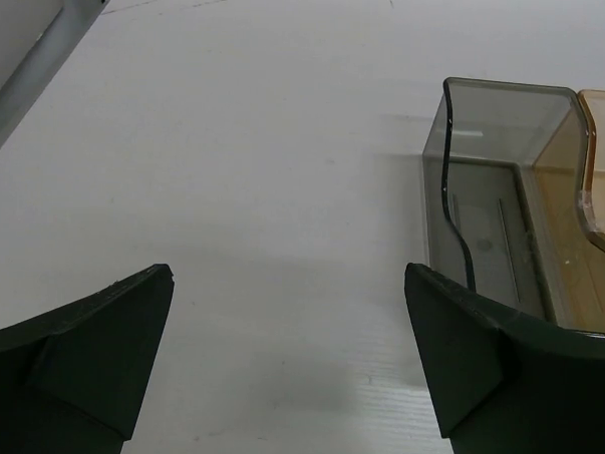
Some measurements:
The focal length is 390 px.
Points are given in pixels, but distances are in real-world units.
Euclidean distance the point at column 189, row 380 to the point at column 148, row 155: 6.6 in
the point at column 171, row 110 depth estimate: 12.5 in
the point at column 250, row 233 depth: 10.0 in
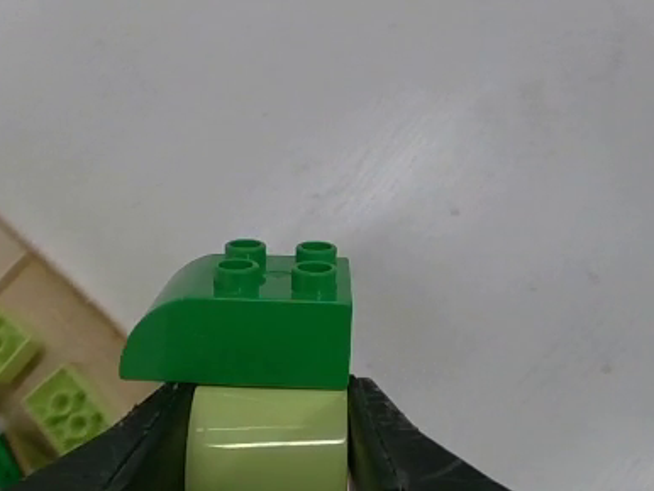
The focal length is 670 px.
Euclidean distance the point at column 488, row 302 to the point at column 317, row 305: 10.7 in
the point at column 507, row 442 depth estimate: 14.1 in
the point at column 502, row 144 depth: 16.2 in
